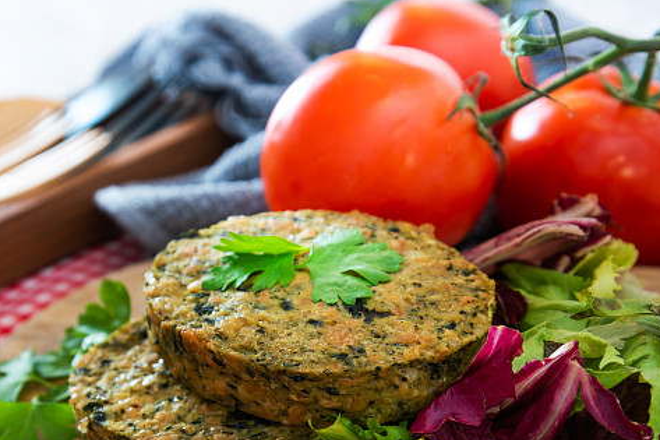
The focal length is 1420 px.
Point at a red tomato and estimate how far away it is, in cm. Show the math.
Position in the image: (378, 141)
Endpoints: (270, 119), (496, 166)
Span in pixels = sqrt((496 - 270)^2 + (166 - 119)^2) = 231 px
Real span ≈ 6.9 cm
Depth = focal length * real span / span in pixels = 1420 * 6.9 / 231 = 42.4 cm
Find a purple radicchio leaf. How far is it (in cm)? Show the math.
Position in the image: (518, 401)
Endpoints: (417, 415), (613, 396)
Span in pixels = sqrt((613 - 417)^2 + (415 - 396)^2) = 197 px
Real span ≈ 4.9 cm
Depth = focal length * real span / span in pixels = 1420 * 4.9 / 197 = 35.3 cm
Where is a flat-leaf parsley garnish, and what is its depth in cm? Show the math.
Position in the image: (320, 260)
Endpoints: (219, 263), (399, 266)
Span in pixels = sqrt((399 - 219)^2 + (266 - 263)^2) = 180 px
Real span ≈ 4.8 cm
Depth = focal length * real span / span in pixels = 1420 * 4.8 / 180 = 37.9 cm
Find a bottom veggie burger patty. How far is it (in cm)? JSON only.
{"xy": [170, 425], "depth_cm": 36.4}
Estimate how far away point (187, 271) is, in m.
0.386
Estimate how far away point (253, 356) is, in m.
0.350
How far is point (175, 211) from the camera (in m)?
0.500
